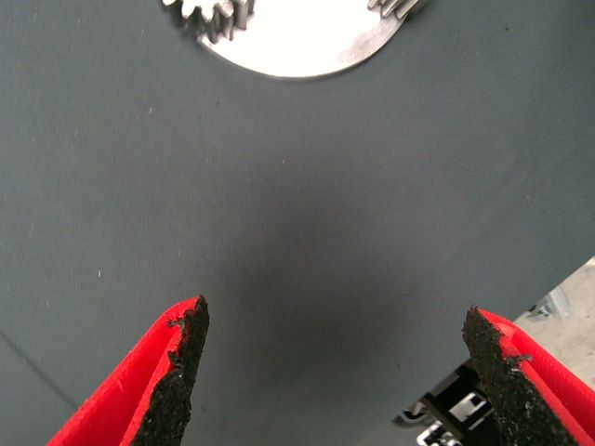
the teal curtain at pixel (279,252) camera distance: Not in view.
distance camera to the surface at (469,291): 8.5 inches.
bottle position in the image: Can't see any bottle.
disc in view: True.
